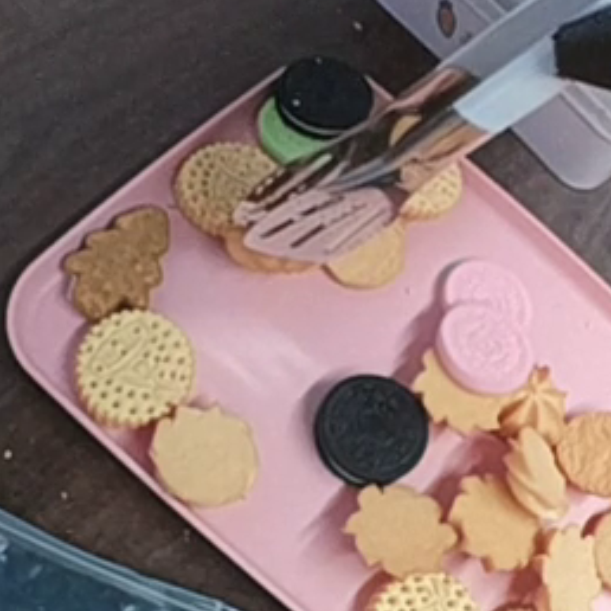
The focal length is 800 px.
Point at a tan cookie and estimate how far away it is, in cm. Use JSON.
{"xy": [133, 368], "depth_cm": 29.7}
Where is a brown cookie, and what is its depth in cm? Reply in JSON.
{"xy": [602, 451], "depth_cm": 35.1}
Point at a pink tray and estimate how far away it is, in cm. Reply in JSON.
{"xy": [275, 337], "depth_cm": 33.0}
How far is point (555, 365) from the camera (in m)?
0.369
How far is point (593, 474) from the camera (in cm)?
34.7
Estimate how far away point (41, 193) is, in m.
0.320
